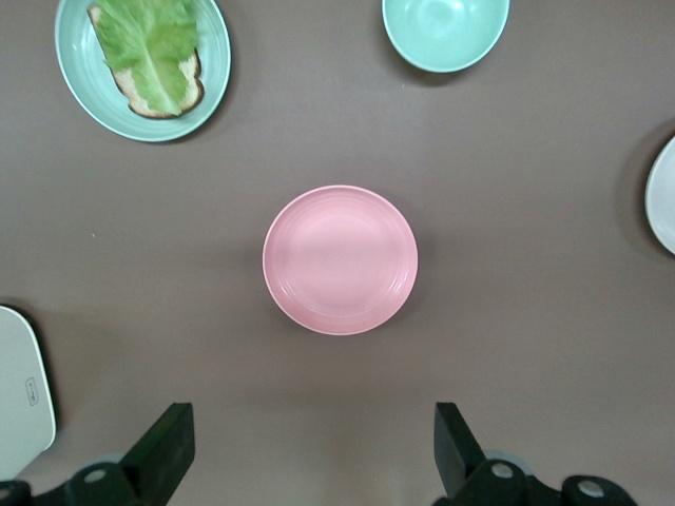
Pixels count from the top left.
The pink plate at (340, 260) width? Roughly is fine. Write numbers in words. Twenty centimetres
